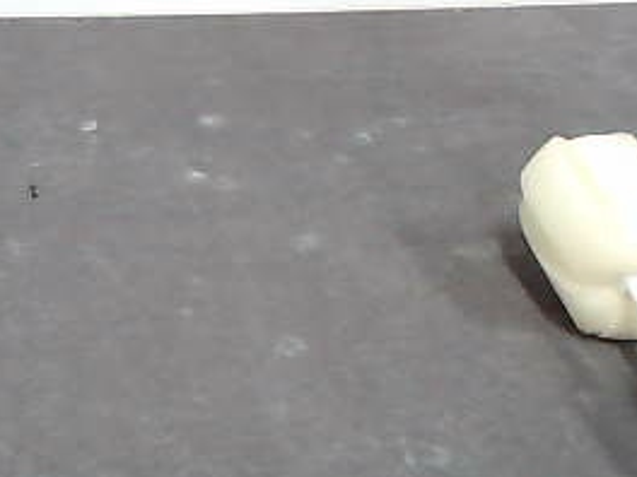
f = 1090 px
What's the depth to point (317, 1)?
75.8 cm.
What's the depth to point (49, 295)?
41.3 cm.
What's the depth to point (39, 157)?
52.8 cm.
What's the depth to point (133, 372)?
37.0 cm.
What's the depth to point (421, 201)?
51.1 cm.
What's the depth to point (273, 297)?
42.3 cm.
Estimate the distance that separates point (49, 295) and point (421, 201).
18.3 cm.
